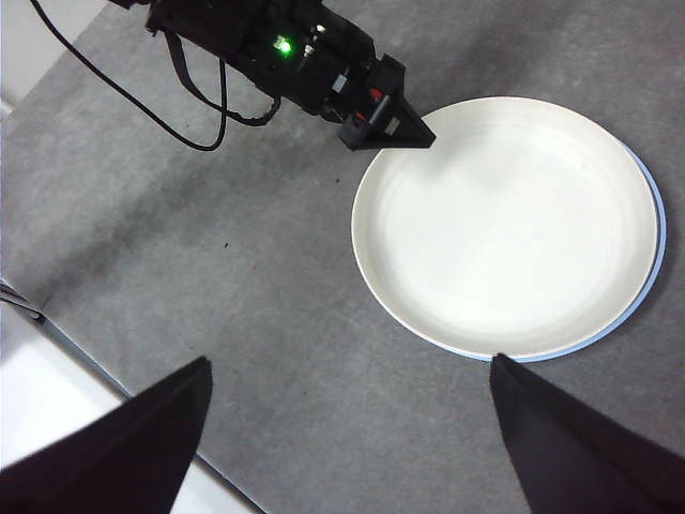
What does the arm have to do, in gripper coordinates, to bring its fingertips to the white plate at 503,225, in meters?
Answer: right: 0.115 m, then down: 0.039 m, then forward: 0.245 m
